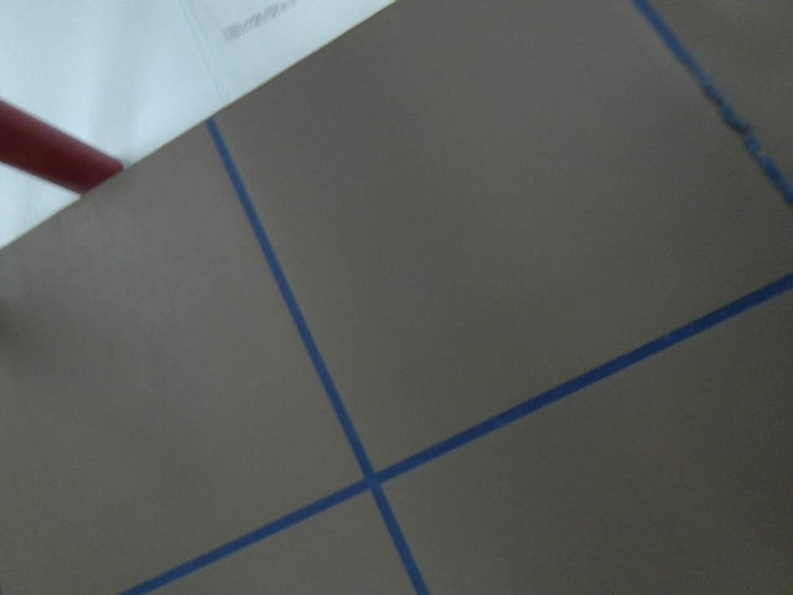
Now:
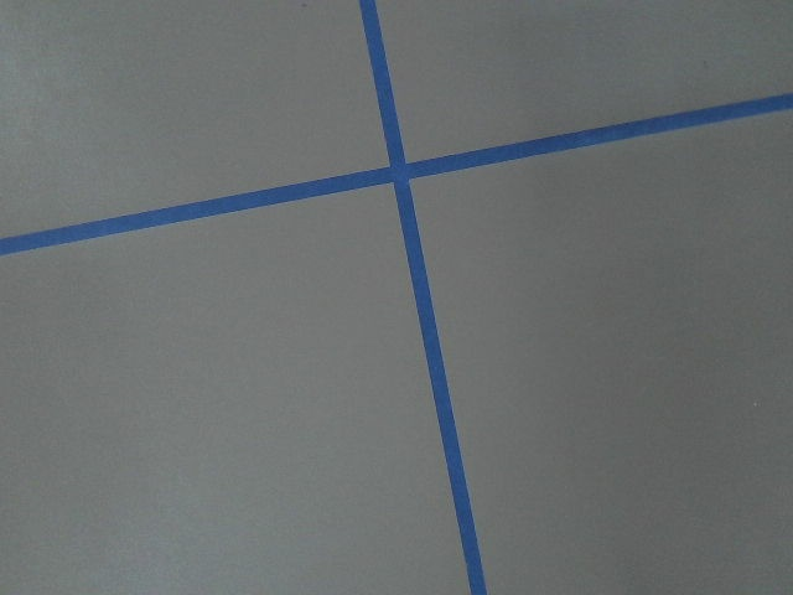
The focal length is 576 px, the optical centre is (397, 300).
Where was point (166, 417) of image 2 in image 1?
out of view
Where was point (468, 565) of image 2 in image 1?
out of view
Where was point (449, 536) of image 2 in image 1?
out of view
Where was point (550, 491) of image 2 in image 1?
out of view
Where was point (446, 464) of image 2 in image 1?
out of view
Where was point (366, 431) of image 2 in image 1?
out of view
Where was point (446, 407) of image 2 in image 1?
out of view
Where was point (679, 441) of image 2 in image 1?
out of view
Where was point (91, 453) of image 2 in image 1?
out of view
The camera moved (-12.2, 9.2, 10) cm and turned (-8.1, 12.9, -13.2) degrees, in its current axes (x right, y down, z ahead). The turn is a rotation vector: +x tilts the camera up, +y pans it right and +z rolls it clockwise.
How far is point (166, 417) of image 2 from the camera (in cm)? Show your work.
In image 1: out of view, so can't triangulate
Estimated depth ≈ 36.4 cm
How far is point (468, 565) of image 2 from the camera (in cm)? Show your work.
In image 1: out of view, so can't triangulate
Estimated depth ≈ 37.2 cm
